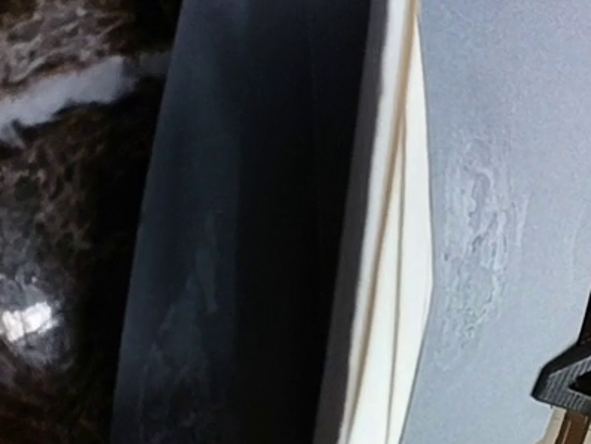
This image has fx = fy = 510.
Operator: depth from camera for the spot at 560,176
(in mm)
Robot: The depth is 121 mm.
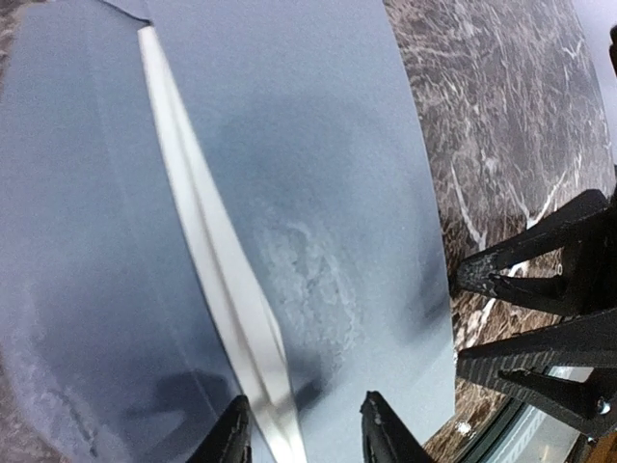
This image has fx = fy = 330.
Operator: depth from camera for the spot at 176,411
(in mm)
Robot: The depth is 86 mm.
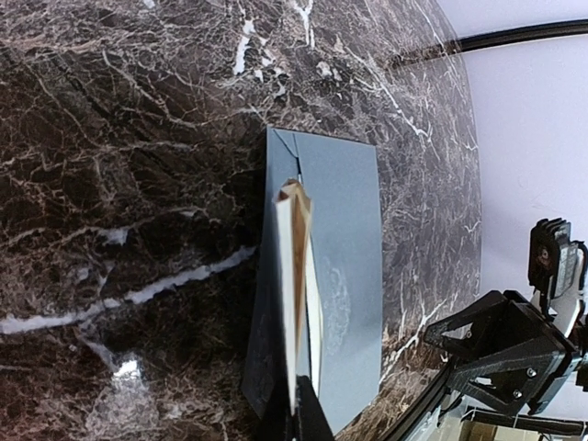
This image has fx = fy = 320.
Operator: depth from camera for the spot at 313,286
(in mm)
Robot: The depth is 180 mm.
